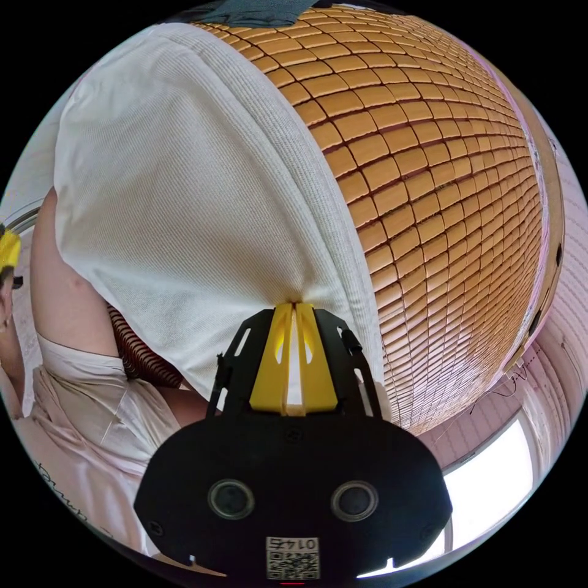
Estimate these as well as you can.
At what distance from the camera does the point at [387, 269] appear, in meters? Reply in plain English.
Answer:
The point at [387, 269] has a depth from the camera of 0.162 meters.
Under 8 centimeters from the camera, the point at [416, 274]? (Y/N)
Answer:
N
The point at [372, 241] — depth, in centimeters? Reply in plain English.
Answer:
The point at [372, 241] appears at a camera distance of 14.6 centimeters.
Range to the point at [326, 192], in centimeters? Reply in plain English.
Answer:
The point at [326, 192] sits 10.2 centimeters from the camera.
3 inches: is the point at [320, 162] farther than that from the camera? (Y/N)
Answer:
Y
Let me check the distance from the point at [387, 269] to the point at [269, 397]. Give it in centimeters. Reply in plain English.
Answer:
The actual distance between the point at [387, 269] and the point at [269, 397] is close to 16.4 centimeters.
